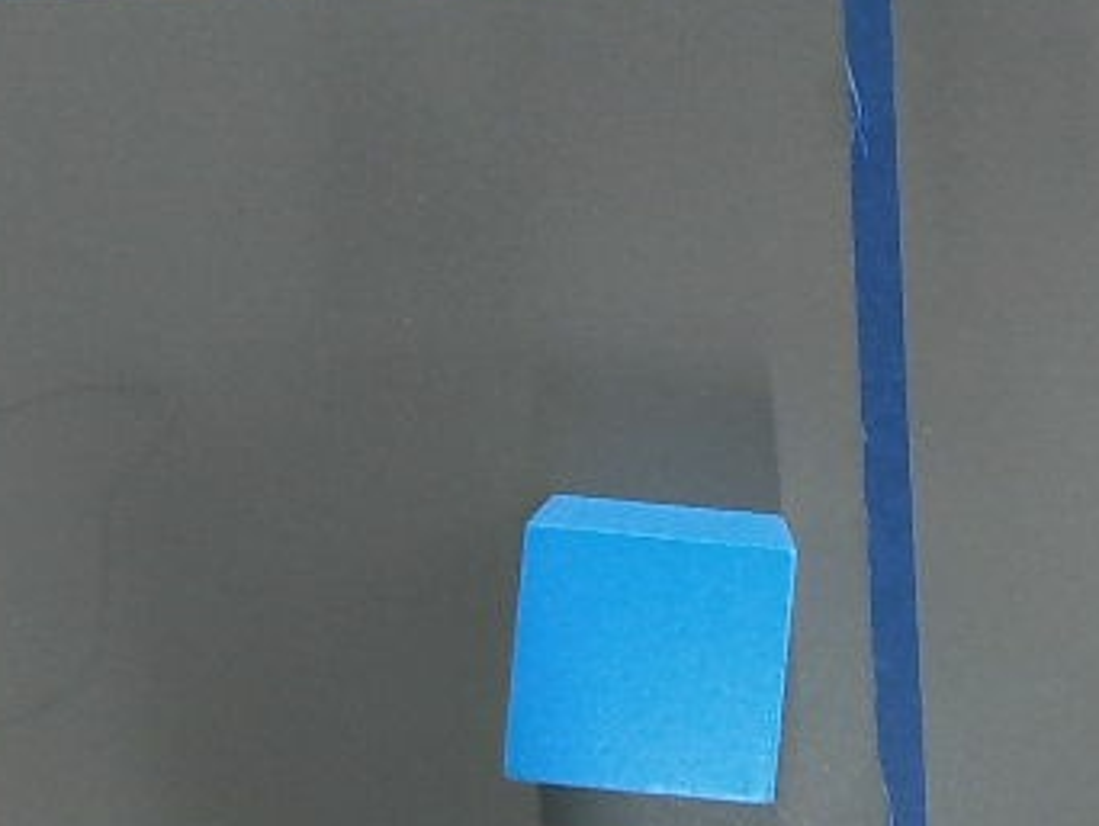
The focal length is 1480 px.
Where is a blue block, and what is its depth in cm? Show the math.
Location: (650, 676)
Opposite edges: (519, 636), (784, 660)
Size in pixels = √((784 - 519)² + (660 - 636)²) = 266 px
Actual size ≈ 4.9 cm
Distance from the camera = focal length × actual size / size in pixels = 1480 × 4.9 / 266 = 27.3 cm
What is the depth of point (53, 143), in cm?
31.7
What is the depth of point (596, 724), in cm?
27.6
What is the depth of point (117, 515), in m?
0.323
